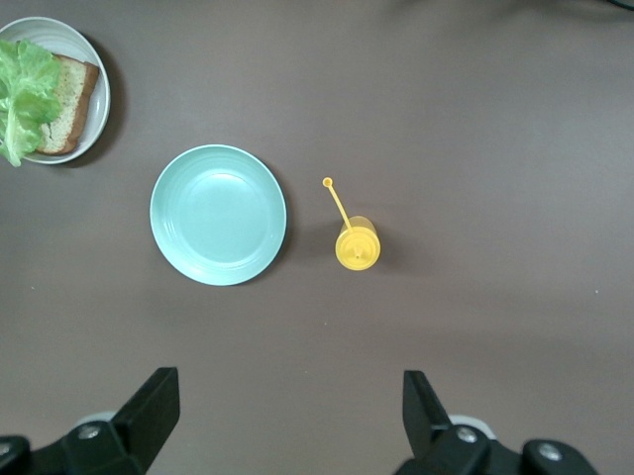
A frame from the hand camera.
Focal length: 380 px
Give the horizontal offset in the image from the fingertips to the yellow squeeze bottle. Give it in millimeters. Right by 53 mm.
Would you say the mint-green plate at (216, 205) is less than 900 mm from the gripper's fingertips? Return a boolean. True
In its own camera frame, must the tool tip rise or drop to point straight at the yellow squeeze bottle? Up.
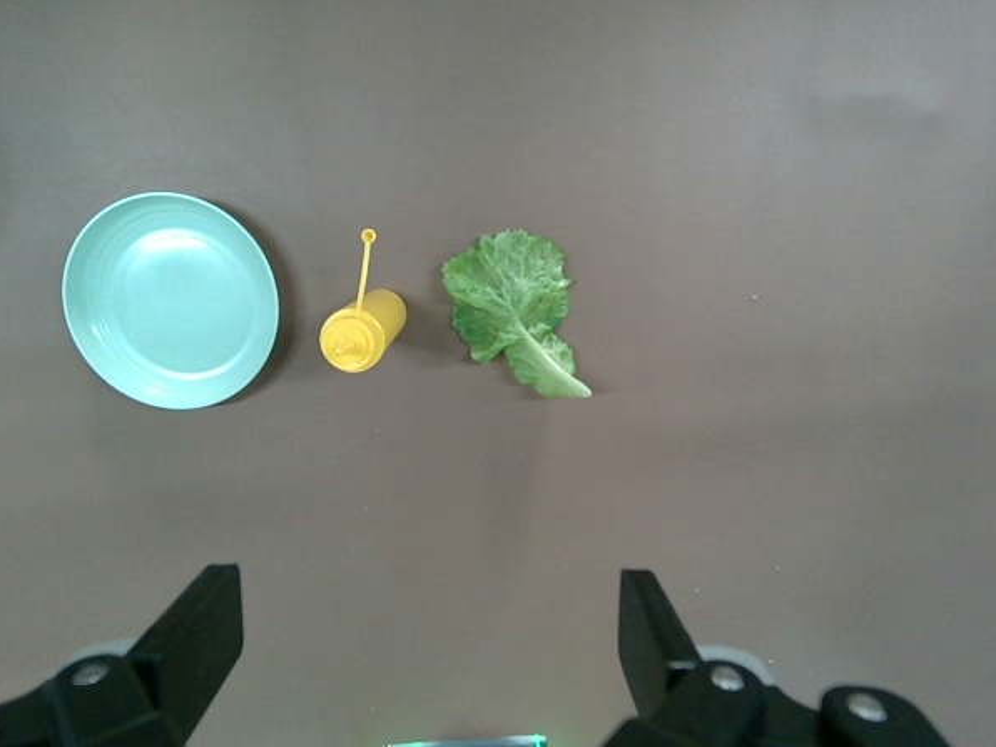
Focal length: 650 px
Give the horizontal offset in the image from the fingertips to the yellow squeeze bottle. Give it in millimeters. Left by 70 mm.
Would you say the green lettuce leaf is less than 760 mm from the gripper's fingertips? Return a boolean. True
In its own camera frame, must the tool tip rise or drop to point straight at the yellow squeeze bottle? Up.
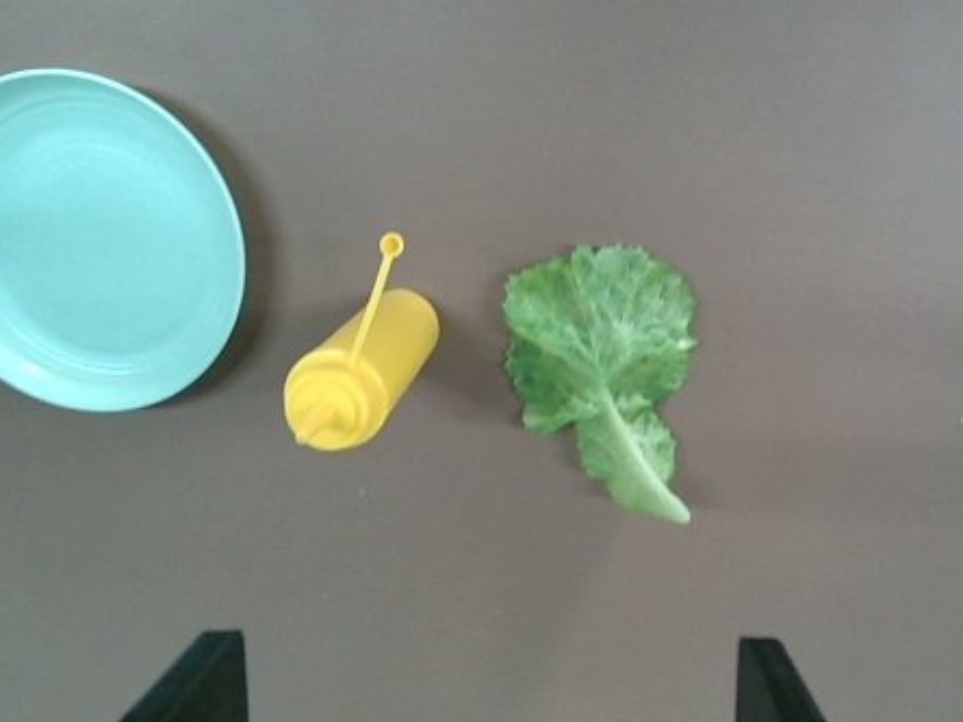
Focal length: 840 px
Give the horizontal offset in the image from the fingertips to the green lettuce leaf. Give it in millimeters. Right by 40 mm.
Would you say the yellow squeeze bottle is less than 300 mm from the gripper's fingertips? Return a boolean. True
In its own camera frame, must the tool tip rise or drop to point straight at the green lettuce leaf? Up.
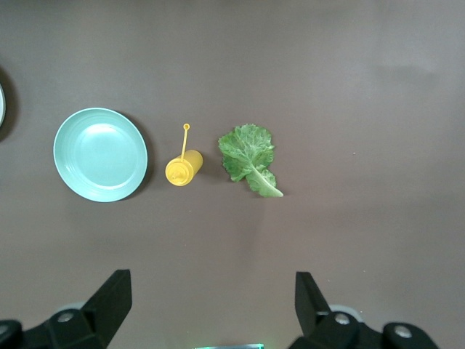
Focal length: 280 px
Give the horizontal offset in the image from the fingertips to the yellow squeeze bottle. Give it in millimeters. Left by 70 mm.
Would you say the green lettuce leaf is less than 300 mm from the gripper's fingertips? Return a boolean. False
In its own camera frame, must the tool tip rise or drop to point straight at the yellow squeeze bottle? Up.
